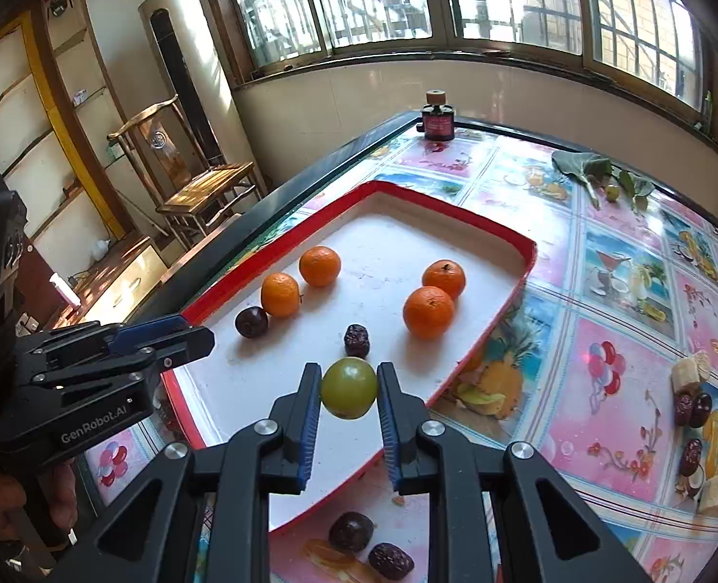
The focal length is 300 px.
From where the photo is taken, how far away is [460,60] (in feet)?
2.695

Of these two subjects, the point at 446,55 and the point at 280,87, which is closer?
the point at 446,55

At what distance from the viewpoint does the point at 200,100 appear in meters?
1.189

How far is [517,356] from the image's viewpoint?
0.183 metres

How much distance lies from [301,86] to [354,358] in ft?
5.242

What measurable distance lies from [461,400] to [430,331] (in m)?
0.050

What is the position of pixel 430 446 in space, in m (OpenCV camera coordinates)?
(0.020, 0.042, 0.072)

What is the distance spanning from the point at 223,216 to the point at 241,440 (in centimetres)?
135.8

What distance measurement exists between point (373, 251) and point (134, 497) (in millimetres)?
256

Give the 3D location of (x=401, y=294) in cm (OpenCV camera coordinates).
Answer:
(3.4, 0.2, 23.4)

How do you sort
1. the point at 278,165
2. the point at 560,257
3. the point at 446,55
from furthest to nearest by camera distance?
the point at 278,165 > the point at 446,55 > the point at 560,257

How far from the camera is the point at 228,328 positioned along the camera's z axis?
0.242 metres

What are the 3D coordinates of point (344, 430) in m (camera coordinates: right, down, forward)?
(-0.008, 0.086, 0.170)

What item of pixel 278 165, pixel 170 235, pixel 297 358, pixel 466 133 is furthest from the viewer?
pixel 278 165

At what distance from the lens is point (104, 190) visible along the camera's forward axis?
3.798 ft

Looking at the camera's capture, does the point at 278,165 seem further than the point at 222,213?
Yes

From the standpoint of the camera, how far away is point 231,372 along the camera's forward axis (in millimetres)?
211

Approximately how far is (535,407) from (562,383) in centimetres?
2.9

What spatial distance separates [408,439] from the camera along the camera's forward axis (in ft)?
0.242

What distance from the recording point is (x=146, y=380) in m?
0.098

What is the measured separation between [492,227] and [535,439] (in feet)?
0.570

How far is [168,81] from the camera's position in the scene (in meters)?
1.079

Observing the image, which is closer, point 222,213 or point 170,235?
point 222,213
